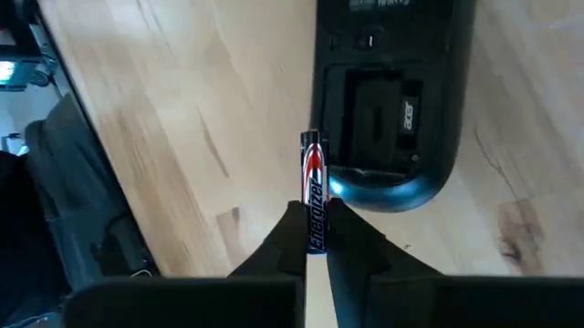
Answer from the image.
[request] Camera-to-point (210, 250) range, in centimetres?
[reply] 23.5 centimetres
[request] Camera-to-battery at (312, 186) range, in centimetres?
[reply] 10.0 centimetres
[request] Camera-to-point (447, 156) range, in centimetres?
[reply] 11.1 centimetres
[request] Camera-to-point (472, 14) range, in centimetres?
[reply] 10.8 centimetres
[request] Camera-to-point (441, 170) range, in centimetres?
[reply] 11.2 centimetres
